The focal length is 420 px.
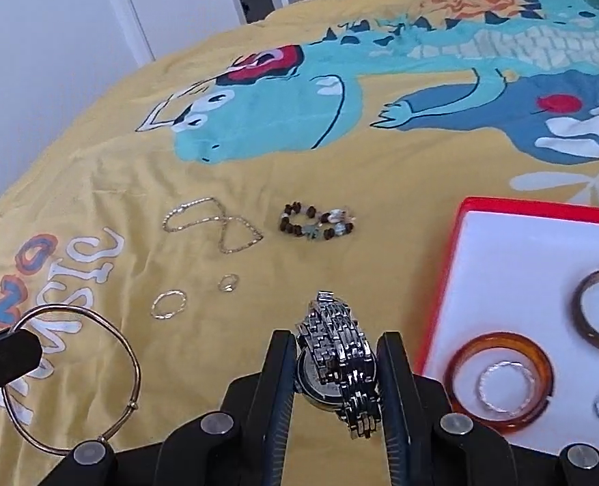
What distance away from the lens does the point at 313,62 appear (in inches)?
29.77

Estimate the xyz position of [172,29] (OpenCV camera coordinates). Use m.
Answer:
(-0.717, -1.157, 2.028)

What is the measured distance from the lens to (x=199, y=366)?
0.338 metres

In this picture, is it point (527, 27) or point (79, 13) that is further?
point (79, 13)

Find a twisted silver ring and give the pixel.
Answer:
[506,390]

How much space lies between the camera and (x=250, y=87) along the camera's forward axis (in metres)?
0.758

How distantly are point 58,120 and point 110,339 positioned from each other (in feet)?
6.079

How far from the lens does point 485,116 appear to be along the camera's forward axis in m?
0.466

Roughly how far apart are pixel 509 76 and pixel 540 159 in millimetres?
216

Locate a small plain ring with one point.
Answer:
[229, 281]

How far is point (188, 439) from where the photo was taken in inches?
2.82

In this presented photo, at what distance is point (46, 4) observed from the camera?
1606 mm

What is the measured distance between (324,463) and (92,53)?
94.09 inches

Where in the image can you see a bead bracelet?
(317, 223)

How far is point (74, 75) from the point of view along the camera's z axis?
6.089 feet

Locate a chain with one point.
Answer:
(218, 225)

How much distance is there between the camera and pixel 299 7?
1.094 m

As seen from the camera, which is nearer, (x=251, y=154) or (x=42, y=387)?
(x=42, y=387)

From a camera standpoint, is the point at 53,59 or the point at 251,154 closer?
the point at 251,154

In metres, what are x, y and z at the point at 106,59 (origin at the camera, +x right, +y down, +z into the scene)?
(-1.125, -1.032, 2.068)

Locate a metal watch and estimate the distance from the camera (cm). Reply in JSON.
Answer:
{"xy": [337, 362], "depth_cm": 11.0}

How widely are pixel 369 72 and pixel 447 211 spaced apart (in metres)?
0.377
